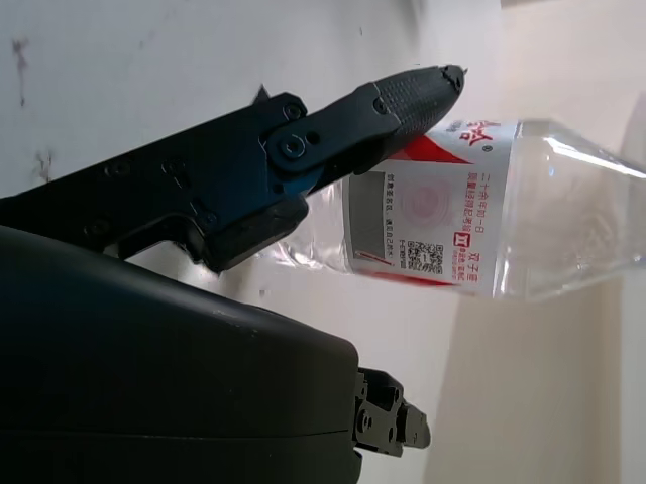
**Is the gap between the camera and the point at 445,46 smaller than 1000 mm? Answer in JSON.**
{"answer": true}

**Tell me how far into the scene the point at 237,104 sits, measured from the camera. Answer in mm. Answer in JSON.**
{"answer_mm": 171}

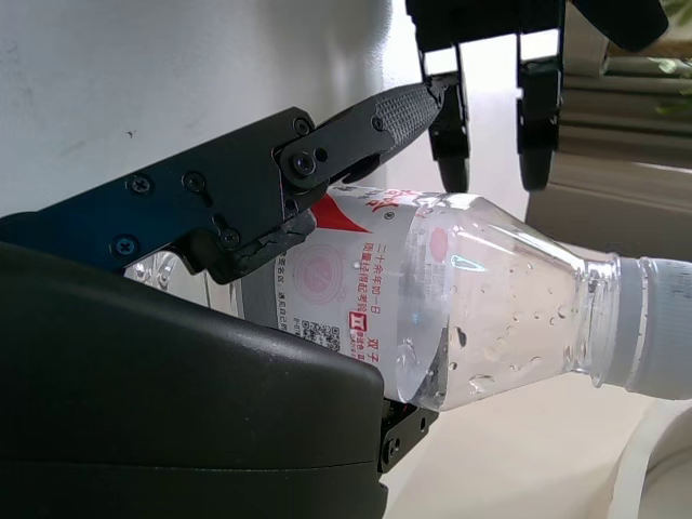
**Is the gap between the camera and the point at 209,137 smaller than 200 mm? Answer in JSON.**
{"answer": true}

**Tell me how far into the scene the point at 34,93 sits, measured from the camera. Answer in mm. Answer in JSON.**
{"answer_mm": 121}

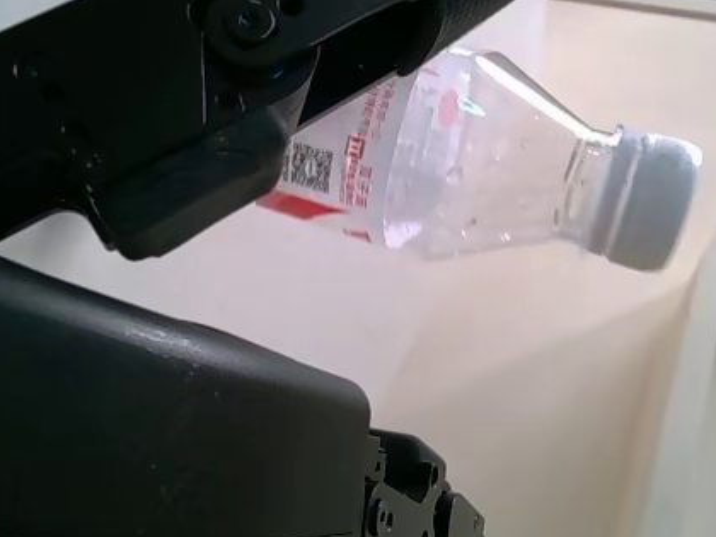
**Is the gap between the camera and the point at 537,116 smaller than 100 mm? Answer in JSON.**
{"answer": false}

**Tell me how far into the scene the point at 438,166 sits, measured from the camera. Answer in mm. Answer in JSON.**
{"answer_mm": 161}

